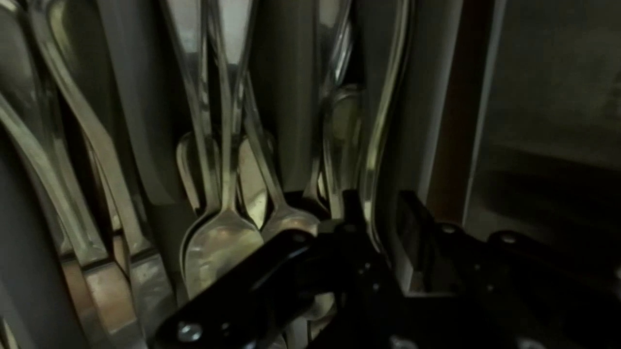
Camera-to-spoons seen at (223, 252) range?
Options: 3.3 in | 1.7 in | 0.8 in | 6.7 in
6.7 in
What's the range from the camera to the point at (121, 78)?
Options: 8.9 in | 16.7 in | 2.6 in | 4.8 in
4.8 in
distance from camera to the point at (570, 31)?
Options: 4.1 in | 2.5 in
4.1 in
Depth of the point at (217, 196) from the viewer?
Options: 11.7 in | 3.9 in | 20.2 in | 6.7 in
6.7 in
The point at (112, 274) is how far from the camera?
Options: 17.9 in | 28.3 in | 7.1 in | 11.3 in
7.1 in
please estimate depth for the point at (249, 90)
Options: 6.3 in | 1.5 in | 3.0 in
6.3 in
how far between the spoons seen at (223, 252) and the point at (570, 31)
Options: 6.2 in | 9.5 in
6.2 in
